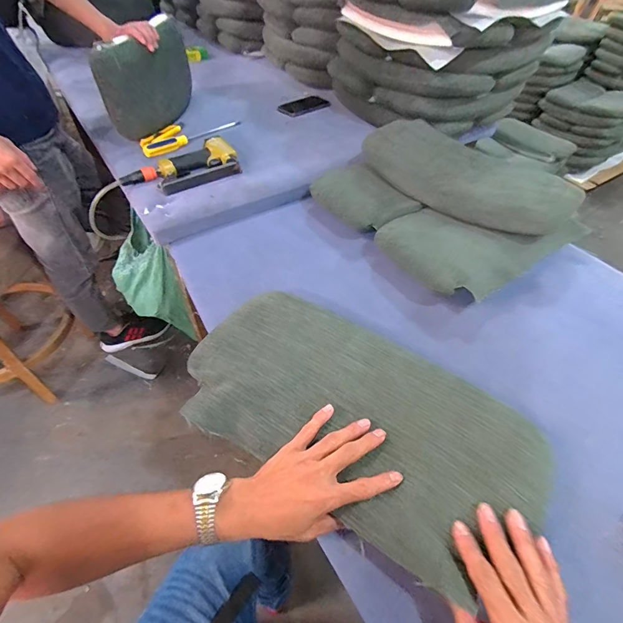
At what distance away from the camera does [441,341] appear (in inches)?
23.29

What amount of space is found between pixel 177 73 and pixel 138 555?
3.451ft

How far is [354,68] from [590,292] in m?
0.839

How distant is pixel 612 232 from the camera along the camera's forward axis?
2134 millimetres

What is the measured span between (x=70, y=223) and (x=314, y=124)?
2.372 feet

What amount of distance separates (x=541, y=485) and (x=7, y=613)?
1257mm

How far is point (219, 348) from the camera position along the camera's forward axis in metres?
0.483

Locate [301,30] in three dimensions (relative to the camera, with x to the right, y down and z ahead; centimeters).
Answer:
(-3.0, -88.4, 112.7)

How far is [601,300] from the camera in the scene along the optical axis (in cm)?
67.0

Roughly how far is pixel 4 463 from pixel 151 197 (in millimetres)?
1143

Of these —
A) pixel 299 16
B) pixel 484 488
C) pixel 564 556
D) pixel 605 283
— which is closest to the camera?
pixel 484 488

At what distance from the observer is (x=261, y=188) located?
80.5 cm

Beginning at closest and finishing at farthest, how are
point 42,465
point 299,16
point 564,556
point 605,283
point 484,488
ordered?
point 484,488 < point 564,556 < point 605,283 < point 299,16 < point 42,465

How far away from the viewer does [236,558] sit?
58.9 cm

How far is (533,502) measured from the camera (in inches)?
14.61

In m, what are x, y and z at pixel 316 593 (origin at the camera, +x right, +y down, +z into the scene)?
(0.014, 0.766, 0.975)

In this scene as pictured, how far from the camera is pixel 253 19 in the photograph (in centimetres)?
134.3

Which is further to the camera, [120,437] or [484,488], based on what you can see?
[120,437]

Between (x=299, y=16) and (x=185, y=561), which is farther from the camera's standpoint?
(x=299, y=16)

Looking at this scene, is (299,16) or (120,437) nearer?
(299,16)

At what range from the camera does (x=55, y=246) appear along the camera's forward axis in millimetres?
1003

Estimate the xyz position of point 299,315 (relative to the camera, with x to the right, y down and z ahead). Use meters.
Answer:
(-0.017, 0.006, 0.530)

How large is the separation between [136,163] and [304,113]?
0.519 m
